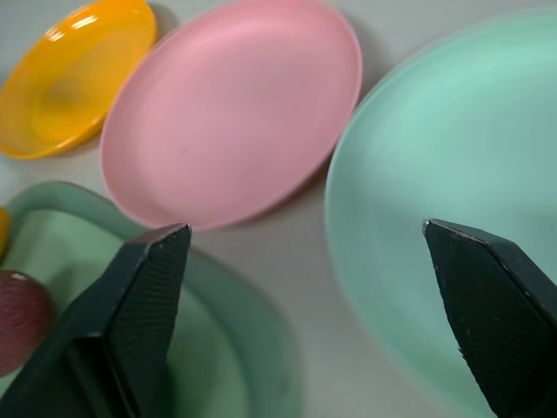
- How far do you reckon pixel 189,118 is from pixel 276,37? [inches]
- approximately 3.6 in
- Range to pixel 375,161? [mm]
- approximately 187 mm
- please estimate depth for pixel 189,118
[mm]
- approximately 263 mm
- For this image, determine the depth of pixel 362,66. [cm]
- approximately 20.1 cm
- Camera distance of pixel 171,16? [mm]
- approximately 335 mm
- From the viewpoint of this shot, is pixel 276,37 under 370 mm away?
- yes
